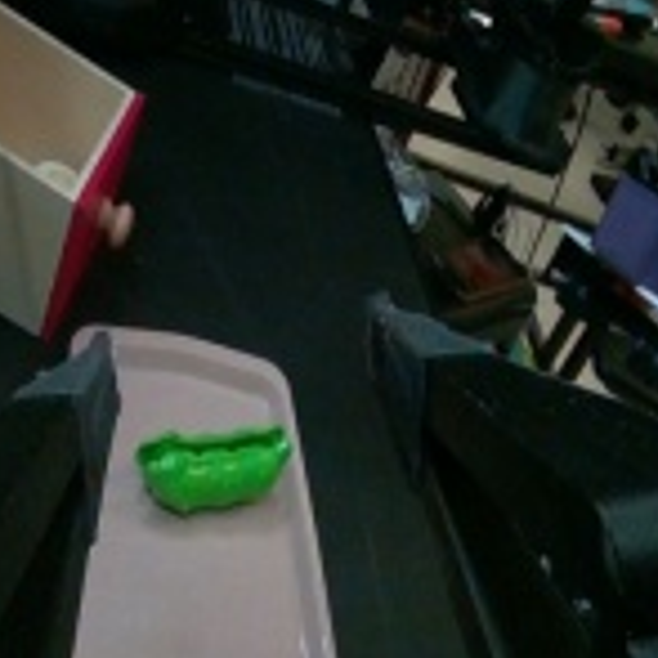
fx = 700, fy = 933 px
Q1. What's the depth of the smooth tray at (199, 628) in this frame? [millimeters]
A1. About 370mm

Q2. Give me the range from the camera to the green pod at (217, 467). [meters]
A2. About 0.393m

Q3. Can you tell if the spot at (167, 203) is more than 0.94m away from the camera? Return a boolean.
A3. False

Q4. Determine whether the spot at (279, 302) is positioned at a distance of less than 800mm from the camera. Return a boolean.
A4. True

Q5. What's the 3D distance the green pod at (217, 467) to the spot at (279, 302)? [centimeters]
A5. About 16.8cm

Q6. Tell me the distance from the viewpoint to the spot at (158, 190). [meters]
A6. About 0.556m

